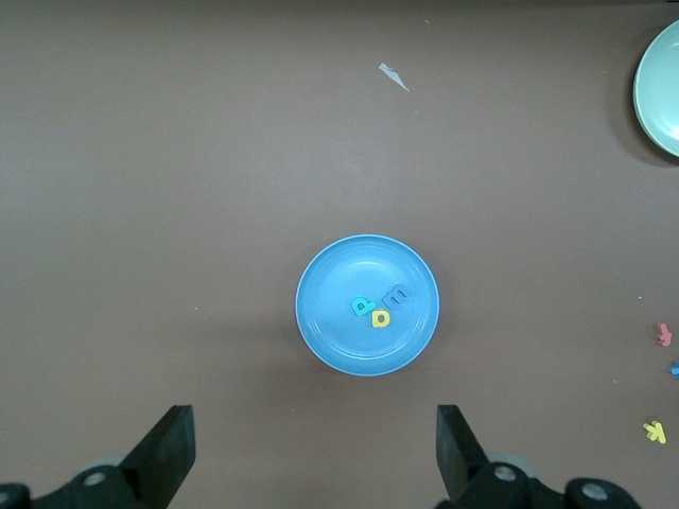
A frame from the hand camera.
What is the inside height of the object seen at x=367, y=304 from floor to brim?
17 millimeters.
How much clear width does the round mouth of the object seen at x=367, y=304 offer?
184 millimeters.
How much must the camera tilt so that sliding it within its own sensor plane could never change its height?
3 degrees.
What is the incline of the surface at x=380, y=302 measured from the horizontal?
4 degrees.
